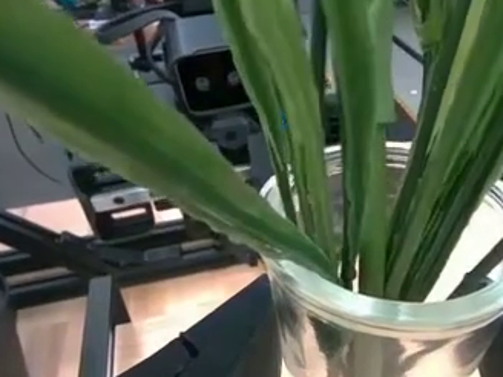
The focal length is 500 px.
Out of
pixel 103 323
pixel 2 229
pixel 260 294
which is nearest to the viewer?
pixel 260 294

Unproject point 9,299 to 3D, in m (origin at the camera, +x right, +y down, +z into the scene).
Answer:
(-0.170, 0.081, 0.389)

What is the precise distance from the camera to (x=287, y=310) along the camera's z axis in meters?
0.079

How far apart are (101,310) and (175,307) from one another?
0.228 meters

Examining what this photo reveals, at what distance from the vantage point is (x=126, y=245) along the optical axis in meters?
0.517

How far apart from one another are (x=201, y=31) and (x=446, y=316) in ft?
0.828

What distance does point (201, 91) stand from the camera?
0.291 metres

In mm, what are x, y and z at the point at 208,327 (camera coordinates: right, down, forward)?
(-7, 22, 80)

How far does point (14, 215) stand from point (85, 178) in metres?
0.204

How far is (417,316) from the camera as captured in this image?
0.218ft

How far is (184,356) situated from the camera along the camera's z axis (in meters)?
0.071

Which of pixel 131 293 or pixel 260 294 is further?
pixel 131 293

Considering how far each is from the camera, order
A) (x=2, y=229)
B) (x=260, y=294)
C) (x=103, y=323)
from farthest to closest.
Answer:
(x=2, y=229), (x=103, y=323), (x=260, y=294)

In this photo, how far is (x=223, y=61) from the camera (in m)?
0.282

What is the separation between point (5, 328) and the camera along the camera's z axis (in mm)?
374

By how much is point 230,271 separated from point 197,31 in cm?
27.5

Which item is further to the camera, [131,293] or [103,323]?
[131,293]

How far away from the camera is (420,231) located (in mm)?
74

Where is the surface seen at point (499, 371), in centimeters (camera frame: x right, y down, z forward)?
(4.4, 3.2, 8.1)

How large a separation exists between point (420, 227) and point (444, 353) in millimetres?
20

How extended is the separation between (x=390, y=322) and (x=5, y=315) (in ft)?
1.206

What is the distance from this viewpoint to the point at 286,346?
88 millimetres
